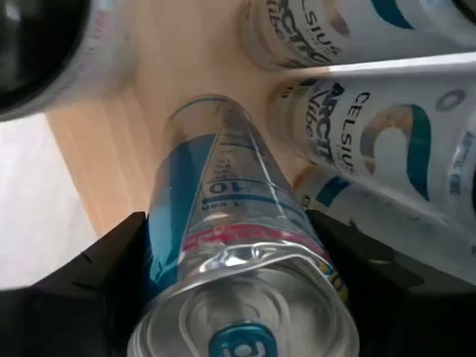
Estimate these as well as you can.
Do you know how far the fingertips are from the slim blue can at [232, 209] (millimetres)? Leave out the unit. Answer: 32
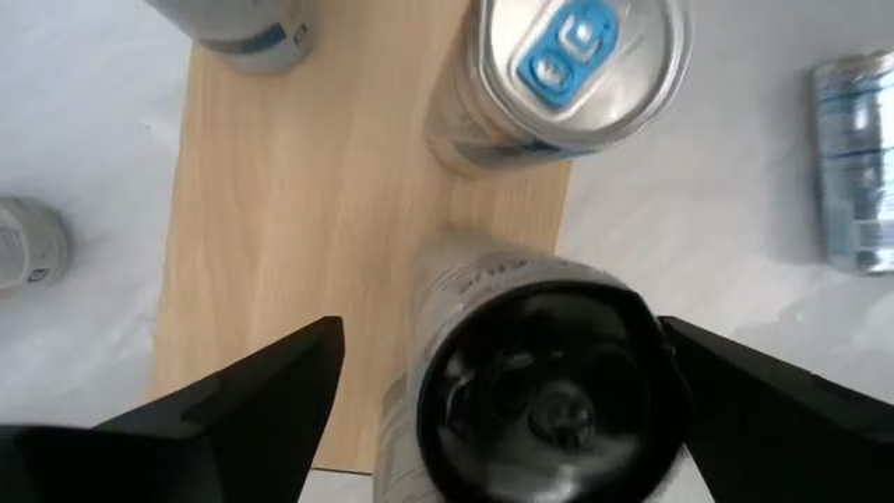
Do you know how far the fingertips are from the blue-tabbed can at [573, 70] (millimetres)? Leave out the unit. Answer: 64
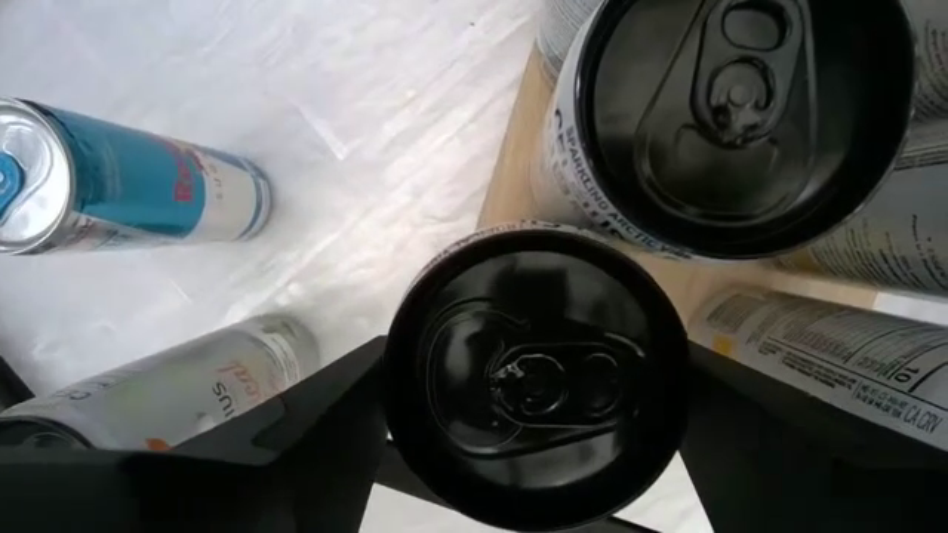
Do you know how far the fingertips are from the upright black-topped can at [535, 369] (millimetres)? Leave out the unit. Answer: 19
